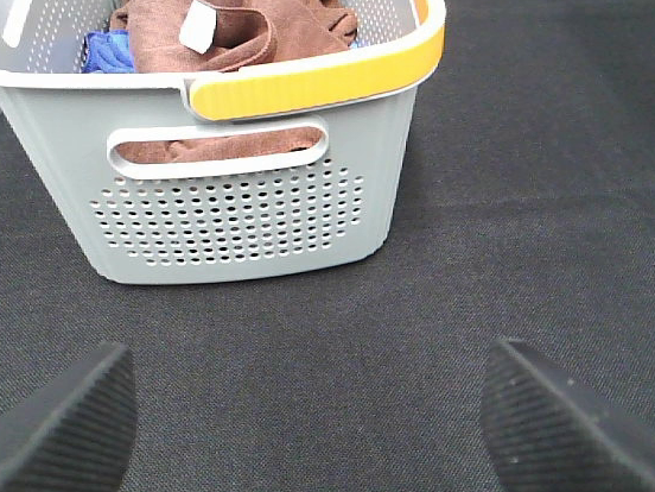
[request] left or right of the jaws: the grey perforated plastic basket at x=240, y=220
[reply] Left
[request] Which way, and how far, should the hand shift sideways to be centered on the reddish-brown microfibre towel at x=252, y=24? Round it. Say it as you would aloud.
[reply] Left four centimetres
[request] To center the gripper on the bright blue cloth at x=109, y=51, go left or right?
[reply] Left
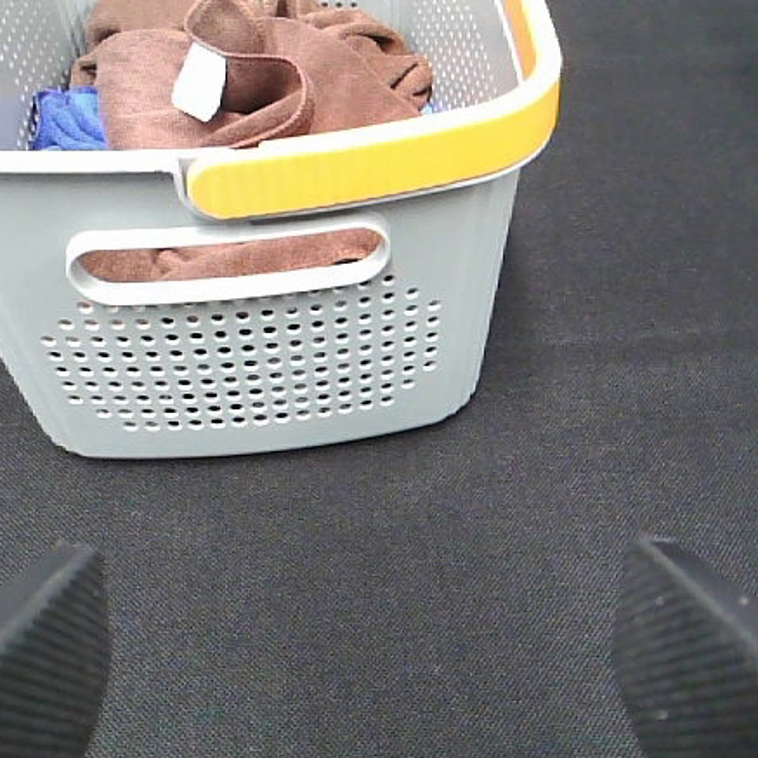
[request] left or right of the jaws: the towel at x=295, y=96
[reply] Left
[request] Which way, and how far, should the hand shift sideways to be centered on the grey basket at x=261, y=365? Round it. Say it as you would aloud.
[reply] Left four centimetres
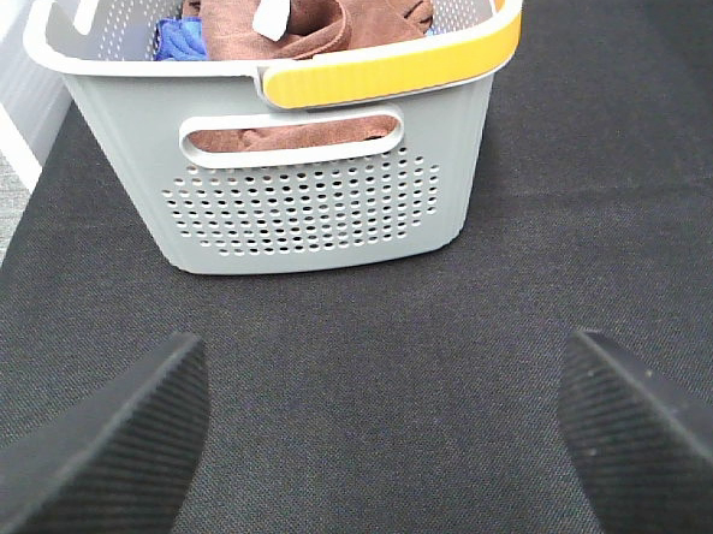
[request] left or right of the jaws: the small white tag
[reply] Left
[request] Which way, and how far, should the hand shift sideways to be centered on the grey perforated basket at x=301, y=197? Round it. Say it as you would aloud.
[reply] Left five centimetres
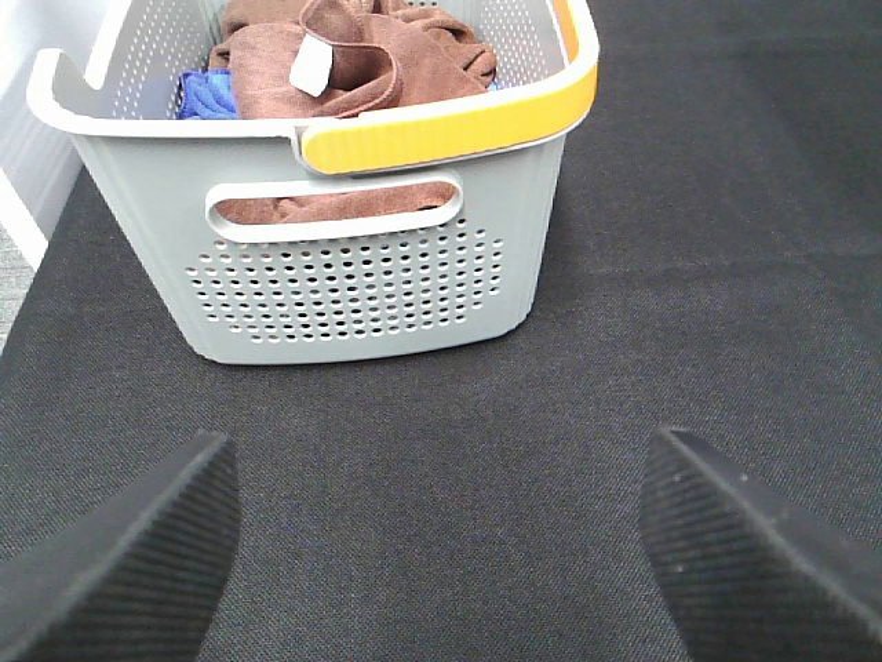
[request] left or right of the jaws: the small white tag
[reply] Left
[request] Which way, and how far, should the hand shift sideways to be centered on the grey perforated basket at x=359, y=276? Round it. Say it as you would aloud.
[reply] Left four centimetres
